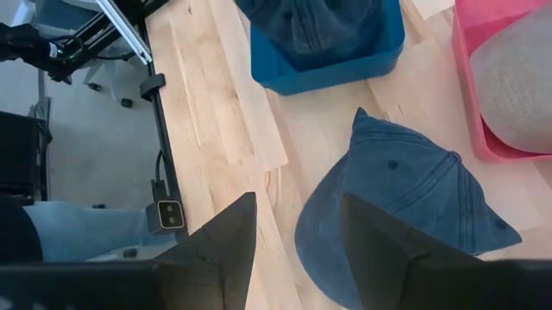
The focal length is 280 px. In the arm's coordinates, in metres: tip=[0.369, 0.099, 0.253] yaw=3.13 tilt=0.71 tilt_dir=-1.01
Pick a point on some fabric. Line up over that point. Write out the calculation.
Fabric: at (511, 60)
Where the gripper would land: (373, 214)
Gap right in the image ≈ 0.141 m
Gap up in the image ≈ 0.142 m
Image right, in the arm's axes = (cos(yaw), sin(yaw)) = (cos(3.13), sin(3.13)) = (-1.000, 0.012)
Image up, in the arm's axes = (-sin(yaw), cos(yaw)) = (-0.012, -1.000)
Move = gap right × image right + gap up × image up = 0.141 × (-1.000, 0.012) + 0.142 × (-0.012, -1.000) = (-0.143, -0.140) m
Goal = tip + move = (0.369, 0.099) + (-0.143, -0.140) = (0.226, -0.041) m
Length of the move = √((-0.143)² + (-0.140)²) = 0.200 m
Lined up before the move (within 0.02 m)? 0.200 ≥ 0.02, so no
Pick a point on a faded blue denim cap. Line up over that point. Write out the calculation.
Faded blue denim cap: at (398, 170)
Where the gripper would land: (373, 214)
Gap right in the image ≈ 0.033 m
Gap up in the image ≈ 0.041 m
Image right, in the arm's axes = (cos(yaw), sin(yaw)) = (cos(3.13), sin(3.13)) = (-1.000, 0.012)
Image up, in the arm's axes = (-sin(yaw), cos(yaw)) = (-0.012, -1.000)
Move = gap right × image right + gap up × image up = 0.033 × (-1.000, 0.012) + 0.041 × (-0.012, -1.000) = (-0.033, -0.041) m
Goal = tip + move = (0.369, 0.099) + (-0.033, -0.041) = (0.336, 0.058) m
Length of the move = √((-0.033)² + (-0.041)²) = 0.053 m
Lined up before the move (within 0.02 m)? 0.053 ≥ 0.02, so no
